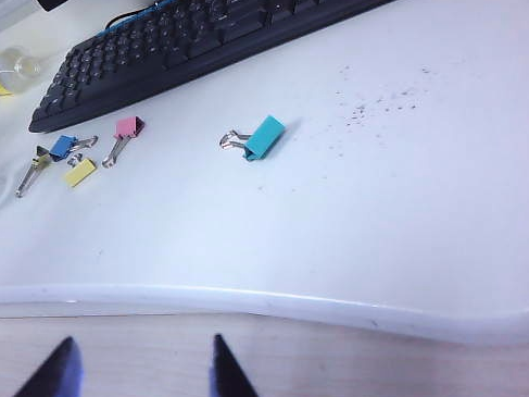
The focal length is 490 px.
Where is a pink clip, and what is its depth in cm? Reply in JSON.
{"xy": [128, 126], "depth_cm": 41.0}
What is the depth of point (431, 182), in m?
0.212
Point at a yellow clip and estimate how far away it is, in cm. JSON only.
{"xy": [85, 168], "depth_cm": 40.5}
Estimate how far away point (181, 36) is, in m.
0.444
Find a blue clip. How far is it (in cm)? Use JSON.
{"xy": [256, 145], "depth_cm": 28.4}
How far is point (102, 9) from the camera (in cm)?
71.1
